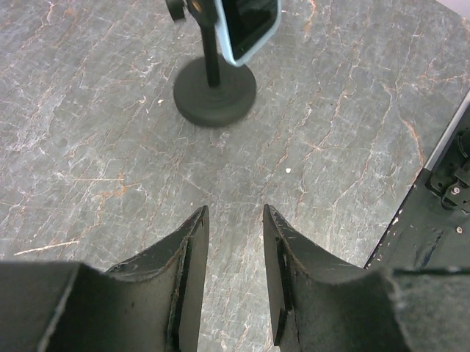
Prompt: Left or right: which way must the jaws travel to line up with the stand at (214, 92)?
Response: left

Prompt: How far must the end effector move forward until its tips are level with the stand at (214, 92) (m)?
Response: 0.245

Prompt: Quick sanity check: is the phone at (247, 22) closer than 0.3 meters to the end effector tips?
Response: yes

